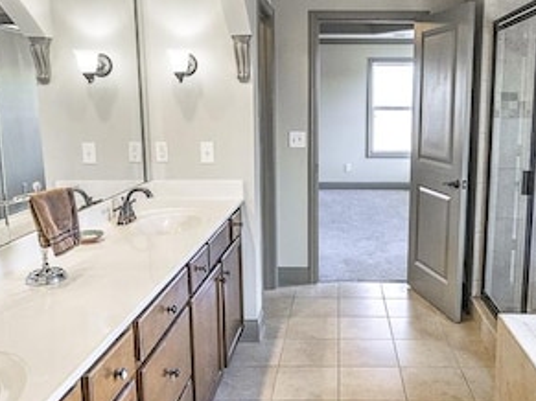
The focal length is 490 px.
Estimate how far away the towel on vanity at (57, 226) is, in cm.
156.8
